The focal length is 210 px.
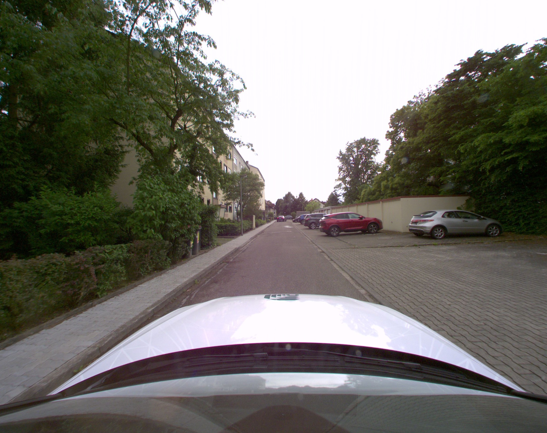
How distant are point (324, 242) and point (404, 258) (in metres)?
4.97

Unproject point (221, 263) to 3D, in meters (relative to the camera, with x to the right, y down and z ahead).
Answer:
(-1.73, 1.55, 7.14)

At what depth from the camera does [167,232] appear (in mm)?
6607

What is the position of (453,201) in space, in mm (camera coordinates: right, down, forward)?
(11760, -962, 13539)

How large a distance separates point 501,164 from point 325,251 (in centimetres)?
1067

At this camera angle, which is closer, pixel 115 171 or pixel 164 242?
pixel 164 242

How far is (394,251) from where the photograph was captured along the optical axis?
810 centimetres

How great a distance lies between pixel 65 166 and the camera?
7.71 metres

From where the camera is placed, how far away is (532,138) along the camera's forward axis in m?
8.21

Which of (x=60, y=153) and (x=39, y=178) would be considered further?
(x=60, y=153)

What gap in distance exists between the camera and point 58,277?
3.11m

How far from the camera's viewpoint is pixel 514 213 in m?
11.1

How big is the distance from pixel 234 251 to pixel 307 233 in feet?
30.5

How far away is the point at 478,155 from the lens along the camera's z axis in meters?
11.6

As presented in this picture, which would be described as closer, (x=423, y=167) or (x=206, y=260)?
(x=206, y=260)

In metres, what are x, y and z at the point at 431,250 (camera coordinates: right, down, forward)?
(5.94, 1.27, 7.86)

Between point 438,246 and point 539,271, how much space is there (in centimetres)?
373

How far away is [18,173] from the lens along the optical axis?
247 inches

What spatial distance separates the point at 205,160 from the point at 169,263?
4.15 m

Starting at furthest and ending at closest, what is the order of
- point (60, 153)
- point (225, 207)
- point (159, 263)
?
point (225, 207)
point (60, 153)
point (159, 263)

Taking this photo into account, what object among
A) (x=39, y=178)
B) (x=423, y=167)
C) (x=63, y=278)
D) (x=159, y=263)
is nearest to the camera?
(x=63, y=278)

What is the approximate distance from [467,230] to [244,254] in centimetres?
1101

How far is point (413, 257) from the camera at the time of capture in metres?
6.93
